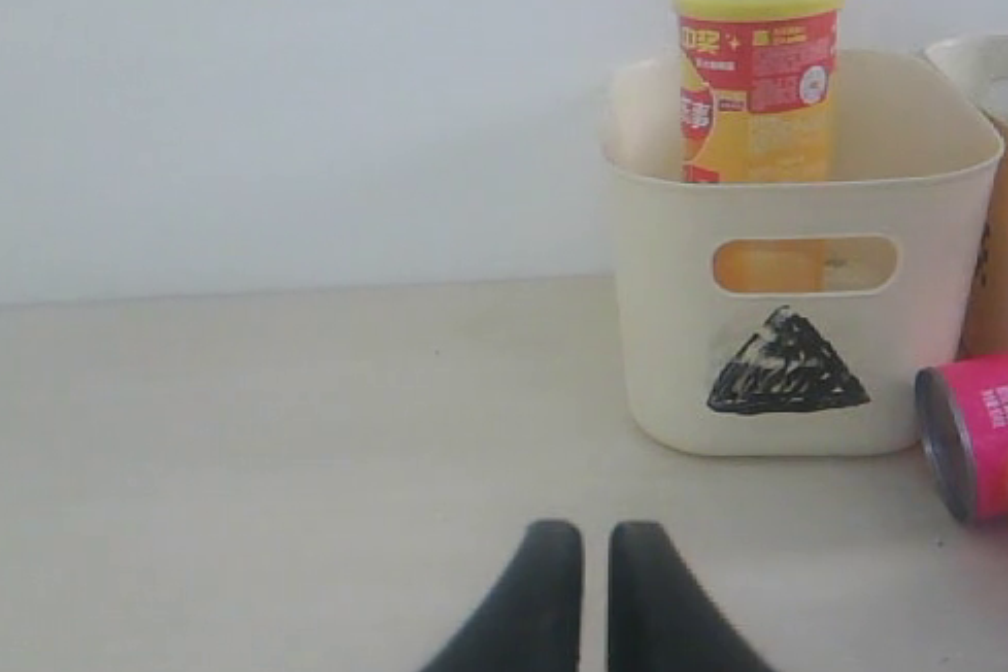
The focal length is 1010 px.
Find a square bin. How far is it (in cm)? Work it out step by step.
Pixel: (790, 363)
Edges: (617, 253), (976, 253)
Apparent size = 976 - 617 = 359 px
Physical size ≈ 15.6 cm
Distance = focal length * physical size / apparent size = 1010 * 15.6 / 359 = 43.9 cm
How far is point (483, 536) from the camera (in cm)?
44.8
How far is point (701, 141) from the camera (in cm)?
42.9
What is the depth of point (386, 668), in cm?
38.1
